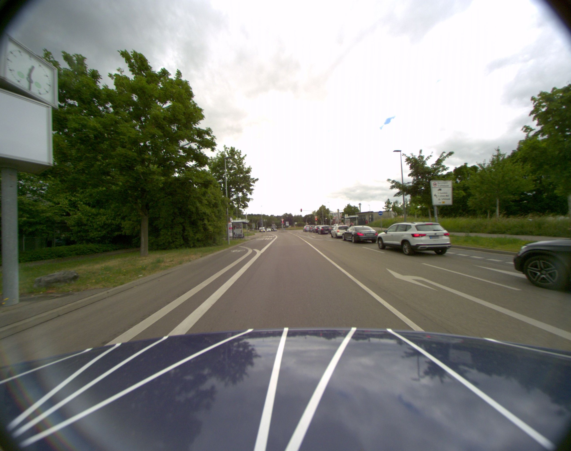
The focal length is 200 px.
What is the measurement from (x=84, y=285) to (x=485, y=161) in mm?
26090

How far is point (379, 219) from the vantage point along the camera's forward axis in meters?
43.4

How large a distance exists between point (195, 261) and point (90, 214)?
46.1 ft

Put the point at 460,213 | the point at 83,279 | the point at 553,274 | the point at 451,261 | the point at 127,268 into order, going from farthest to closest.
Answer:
the point at 460,213 → the point at 451,261 → the point at 127,268 → the point at 83,279 → the point at 553,274

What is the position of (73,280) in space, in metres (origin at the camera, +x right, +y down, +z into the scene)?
(-5.97, 1.48, 5.62)

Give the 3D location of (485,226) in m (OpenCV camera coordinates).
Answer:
(17.22, -0.09, 17.33)

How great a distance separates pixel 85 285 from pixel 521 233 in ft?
76.9

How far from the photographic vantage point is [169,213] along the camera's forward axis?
45.5ft

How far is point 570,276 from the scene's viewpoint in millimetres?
4021

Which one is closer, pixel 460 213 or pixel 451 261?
pixel 451 261

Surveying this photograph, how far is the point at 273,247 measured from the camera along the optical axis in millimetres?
16264

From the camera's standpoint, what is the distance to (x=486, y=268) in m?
7.21

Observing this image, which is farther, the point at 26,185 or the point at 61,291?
the point at 26,185

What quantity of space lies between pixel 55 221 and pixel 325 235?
89.7ft

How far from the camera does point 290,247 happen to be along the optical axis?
50.9ft

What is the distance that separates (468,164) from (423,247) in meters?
34.9

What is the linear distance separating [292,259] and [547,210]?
25.8 m

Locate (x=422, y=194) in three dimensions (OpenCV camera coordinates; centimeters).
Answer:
(1056, -258, 1558)

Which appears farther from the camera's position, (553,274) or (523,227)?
(523,227)

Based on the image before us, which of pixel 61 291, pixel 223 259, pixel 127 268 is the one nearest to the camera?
pixel 61 291

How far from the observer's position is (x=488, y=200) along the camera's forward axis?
2013 cm

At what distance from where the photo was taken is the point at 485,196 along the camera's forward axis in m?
20.1

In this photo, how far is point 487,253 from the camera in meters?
9.64
